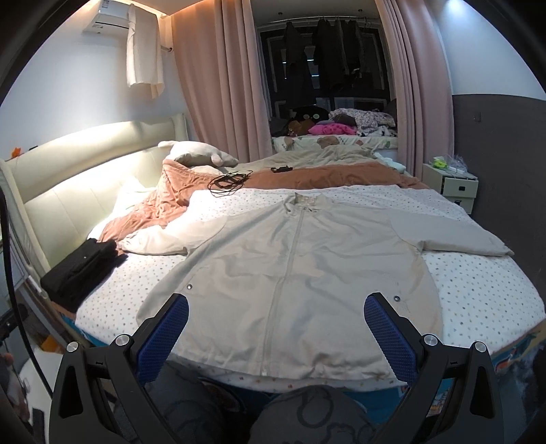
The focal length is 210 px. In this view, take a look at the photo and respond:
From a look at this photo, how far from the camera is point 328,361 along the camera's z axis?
0.853 ft

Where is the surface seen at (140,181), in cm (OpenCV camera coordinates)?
(-95.0, -37.5, 121.7)

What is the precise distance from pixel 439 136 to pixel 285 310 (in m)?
2.00

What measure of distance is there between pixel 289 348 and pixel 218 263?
32.6 centimetres

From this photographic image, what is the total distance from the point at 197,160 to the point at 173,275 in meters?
1.00

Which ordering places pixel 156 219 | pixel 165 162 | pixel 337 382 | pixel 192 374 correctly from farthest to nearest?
1. pixel 165 162
2. pixel 156 219
3. pixel 192 374
4. pixel 337 382

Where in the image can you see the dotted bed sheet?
(477, 290)

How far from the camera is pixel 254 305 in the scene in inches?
15.15

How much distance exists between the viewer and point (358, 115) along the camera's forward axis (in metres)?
1.65

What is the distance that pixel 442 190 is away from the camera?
1.21 meters

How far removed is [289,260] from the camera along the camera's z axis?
1.740ft

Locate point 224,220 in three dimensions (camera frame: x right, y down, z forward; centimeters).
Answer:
(-20.9, -5.8, 83.6)

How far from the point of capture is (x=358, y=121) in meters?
1.65

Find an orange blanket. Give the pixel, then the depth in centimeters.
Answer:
(164,205), 107.7 centimeters

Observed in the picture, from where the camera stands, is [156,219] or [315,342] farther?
[156,219]

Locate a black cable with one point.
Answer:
(228, 179)

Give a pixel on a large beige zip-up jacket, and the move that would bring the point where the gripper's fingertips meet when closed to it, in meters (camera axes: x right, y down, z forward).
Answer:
(299, 269), offset (0.055, 0.044, 0.358)

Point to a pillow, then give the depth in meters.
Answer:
(197, 155), 1.250 meters

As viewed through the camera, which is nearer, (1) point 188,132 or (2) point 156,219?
(2) point 156,219

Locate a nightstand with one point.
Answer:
[457,181]

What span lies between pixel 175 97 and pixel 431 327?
94.36 inches

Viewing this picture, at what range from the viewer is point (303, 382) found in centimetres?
26.1

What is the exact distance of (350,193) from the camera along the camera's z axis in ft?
2.98
